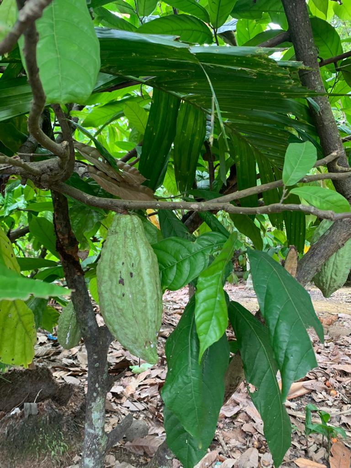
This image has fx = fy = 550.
The dry leaf on soil at (144, 445) — depth in centimeters?
Answer:
136.1 cm
What's the range from the camera to the surface at (129, 110) in centimeters?
Answer:
121.3 cm
distance from camera to the green cacao pod at (130, 287) in centimeters?
Answer:
73.9 cm
Which has the lower depth value, the surface at (156, 162) or the surface at (279, 308)?
Answer:
the surface at (279, 308)
How far is the dry leaf on soil at (144, 445) to the green cacao pod at (130, 287) in centimeters?
Answer:
76.8 cm
Is distance camera to the green leaf at (285, 317) smaller than 36 cm? Return a boolean.
Answer:
false
Where along the depth axis is the surface at (110, 277), counting from the camera in centimeters?
Answer:
75.0 cm
